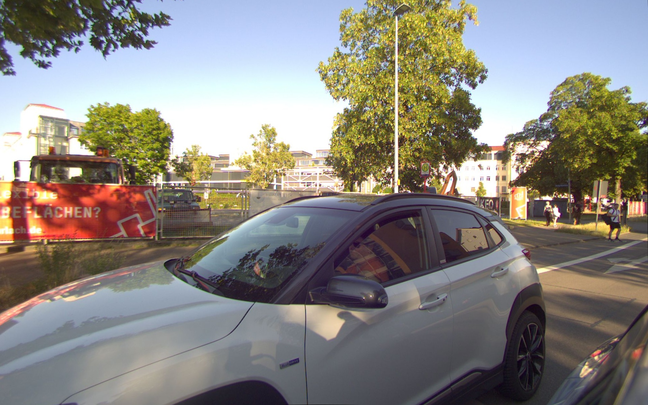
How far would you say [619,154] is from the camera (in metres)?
20.3

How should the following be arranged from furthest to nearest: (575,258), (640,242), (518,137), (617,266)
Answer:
1. (518,137)
2. (640,242)
3. (575,258)
4. (617,266)

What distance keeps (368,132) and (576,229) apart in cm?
1291

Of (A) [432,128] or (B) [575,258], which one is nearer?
(B) [575,258]

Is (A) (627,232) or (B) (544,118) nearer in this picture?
(A) (627,232)

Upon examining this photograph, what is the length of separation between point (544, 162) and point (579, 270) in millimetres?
35542

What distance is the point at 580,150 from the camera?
877 inches

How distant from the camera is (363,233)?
367 cm

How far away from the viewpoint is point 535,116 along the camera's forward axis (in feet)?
128

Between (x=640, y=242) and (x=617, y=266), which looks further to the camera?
(x=640, y=242)

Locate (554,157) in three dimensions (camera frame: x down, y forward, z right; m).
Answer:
(-5.11, 43.01, 30.15)

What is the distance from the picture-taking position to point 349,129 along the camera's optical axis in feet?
57.0

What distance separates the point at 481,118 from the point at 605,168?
12613 millimetres

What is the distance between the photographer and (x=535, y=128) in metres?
38.8

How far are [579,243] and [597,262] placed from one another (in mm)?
5597

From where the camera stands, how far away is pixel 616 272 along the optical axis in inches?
300

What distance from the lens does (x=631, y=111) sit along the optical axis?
18893 millimetres

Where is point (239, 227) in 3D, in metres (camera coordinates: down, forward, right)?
(0.21, 2.51, -0.60)

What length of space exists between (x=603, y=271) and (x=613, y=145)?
59.7 feet

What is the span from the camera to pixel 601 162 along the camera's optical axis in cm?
2178

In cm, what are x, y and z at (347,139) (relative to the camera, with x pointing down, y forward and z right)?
(-289, 1700, 143)

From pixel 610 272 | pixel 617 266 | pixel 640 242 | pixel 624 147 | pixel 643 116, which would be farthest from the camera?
pixel 624 147

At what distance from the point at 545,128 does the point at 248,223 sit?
43014 millimetres
